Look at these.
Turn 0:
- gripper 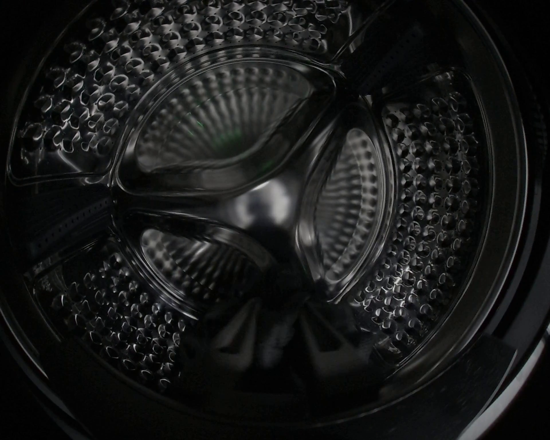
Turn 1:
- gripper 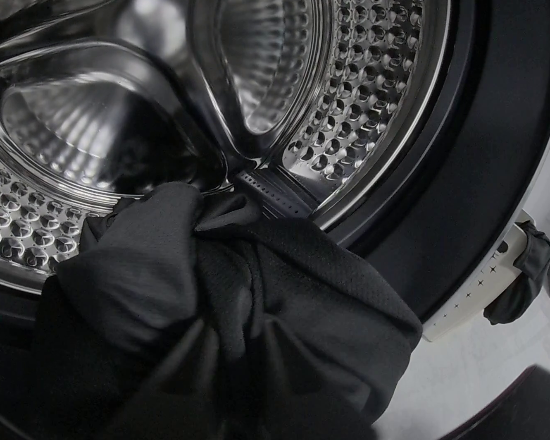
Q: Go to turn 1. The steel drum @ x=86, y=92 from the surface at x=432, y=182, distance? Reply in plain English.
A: They're about 33.9 centimetres apart.
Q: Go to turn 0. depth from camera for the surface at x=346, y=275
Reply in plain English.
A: The camera is 27.8 centimetres from the surface at x=346, y=275.
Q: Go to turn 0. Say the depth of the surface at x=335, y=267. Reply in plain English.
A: Roughly 27.7 centimetres from the viewpoint.
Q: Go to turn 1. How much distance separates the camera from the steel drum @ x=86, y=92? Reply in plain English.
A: I'd say 16.3 centimetres.
